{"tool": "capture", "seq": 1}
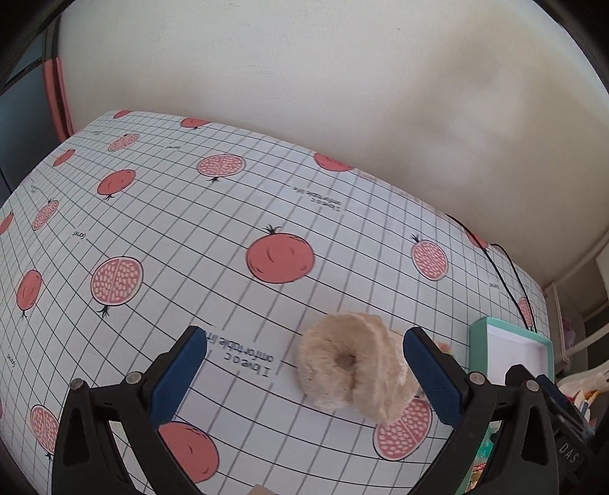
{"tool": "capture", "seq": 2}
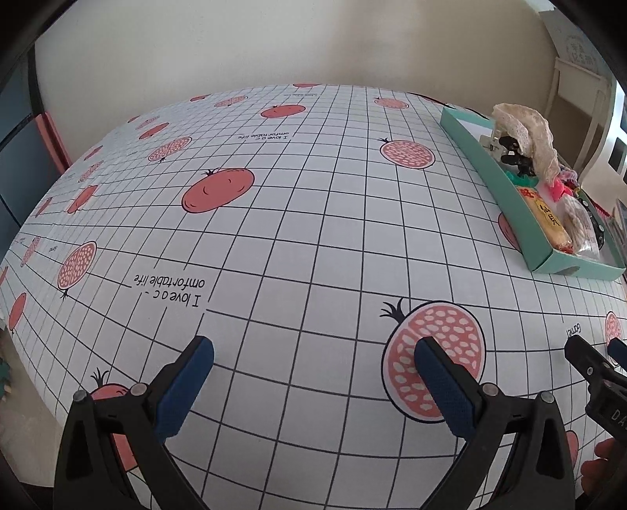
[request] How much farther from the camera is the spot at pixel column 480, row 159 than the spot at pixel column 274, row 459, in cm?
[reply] about 11.2cm
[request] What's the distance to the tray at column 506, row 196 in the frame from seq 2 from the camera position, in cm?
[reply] about 16.1cm
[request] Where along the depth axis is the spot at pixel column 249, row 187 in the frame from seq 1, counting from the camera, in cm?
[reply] about 29.1cm
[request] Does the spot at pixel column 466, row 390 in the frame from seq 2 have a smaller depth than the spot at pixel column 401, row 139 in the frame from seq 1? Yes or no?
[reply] yes
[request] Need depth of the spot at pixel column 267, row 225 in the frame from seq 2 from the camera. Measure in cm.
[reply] about 16.8cm
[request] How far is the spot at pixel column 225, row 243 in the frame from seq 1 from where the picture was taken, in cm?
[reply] about 23.9cm
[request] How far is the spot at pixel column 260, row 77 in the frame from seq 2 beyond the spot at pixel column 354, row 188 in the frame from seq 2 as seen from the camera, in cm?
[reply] about 29.7cm
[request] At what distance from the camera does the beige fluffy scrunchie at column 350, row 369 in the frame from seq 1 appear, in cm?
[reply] about 16.0cm
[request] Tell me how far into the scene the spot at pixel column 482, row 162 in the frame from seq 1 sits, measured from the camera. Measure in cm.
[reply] about 30.2cm
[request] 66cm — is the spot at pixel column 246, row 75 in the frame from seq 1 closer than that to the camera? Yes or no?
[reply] yes
